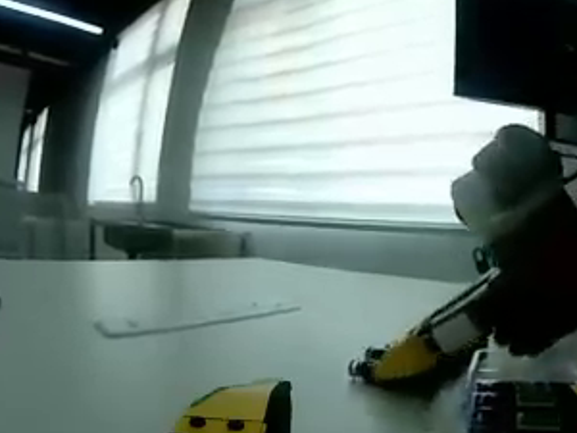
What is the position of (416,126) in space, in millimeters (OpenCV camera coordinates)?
(464, -339, 1437)

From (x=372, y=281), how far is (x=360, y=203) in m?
0.744

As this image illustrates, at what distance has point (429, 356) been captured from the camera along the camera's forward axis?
0.835 feet

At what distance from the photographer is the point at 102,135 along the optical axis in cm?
366.8

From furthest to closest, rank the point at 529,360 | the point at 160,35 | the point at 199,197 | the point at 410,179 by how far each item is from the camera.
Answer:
the point at 160,35 → the point at 199,197 → the point at 410,179 → the point at 529,360

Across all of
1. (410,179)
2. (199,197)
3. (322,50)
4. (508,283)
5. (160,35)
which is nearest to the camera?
(508,283)

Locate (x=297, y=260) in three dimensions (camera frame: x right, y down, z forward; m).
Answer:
(0.035, 0.189, 1.769)

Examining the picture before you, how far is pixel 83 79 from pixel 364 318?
199.05 inches

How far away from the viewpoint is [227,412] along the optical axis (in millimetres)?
97

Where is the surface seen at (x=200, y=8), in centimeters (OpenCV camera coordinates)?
(-72.7, -146.1, 266.8)

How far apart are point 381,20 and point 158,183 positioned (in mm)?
1775

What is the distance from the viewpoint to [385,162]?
1.517 m

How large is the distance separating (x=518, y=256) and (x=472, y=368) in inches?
5.90

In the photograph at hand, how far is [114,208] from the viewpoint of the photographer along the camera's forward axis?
3232 mm

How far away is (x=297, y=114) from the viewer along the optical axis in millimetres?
1858

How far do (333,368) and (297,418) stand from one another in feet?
0.343

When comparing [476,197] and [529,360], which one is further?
[529,360]

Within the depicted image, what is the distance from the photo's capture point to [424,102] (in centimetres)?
142.3

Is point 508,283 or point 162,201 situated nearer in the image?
point 508,283

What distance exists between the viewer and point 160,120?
283.6 cm

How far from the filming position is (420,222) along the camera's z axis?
1370 millimetres

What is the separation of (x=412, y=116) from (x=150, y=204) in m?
1.929

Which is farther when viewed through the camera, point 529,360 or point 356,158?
point 356,158
